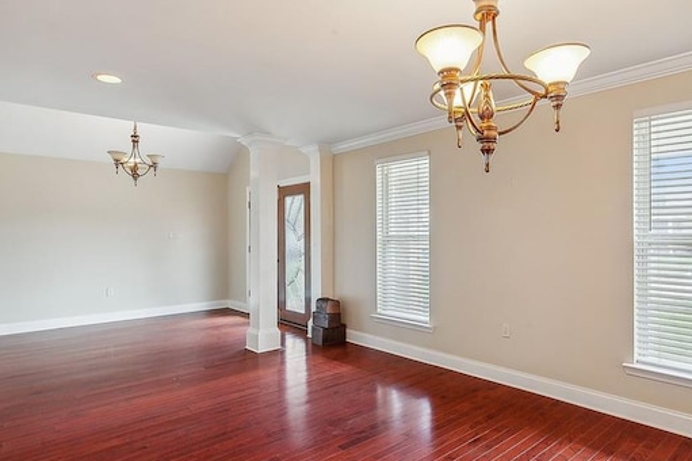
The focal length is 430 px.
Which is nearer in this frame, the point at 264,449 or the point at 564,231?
the point at 264,449

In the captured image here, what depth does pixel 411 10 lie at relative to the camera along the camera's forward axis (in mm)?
2259

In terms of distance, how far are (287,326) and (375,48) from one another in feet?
16.1

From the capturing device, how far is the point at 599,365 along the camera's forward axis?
3.11 meters

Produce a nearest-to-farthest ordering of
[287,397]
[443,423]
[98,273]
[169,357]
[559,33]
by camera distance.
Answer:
[559,33] → [443,423] → [287,397] → [169,357] → [98,273]

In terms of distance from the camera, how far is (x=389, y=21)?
238 centimetres

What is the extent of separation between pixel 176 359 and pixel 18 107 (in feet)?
12.2

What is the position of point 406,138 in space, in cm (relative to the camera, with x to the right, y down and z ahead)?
(68, -100, 475)

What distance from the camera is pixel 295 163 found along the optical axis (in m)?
6.67

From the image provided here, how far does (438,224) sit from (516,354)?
1.48m

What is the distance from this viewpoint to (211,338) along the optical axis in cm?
586

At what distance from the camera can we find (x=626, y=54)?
273 cm

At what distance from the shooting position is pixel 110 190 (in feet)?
23.5

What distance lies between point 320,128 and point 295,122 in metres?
0.33

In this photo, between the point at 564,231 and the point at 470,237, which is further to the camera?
the point at 470,237

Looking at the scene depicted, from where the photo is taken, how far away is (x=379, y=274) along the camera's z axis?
5.10 metres

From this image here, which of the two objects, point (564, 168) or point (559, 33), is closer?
point (559, 33)

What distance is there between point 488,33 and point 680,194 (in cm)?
171

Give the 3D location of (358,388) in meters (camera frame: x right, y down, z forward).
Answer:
(0.11, 1.41, 3.76)

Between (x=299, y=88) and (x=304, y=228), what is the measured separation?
126 inches

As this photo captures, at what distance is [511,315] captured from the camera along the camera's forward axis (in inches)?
146

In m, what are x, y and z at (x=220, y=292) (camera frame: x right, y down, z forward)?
(-2.37, 1.18, 8.30)

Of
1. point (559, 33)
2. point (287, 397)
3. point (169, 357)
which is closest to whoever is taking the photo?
point (559, 33)
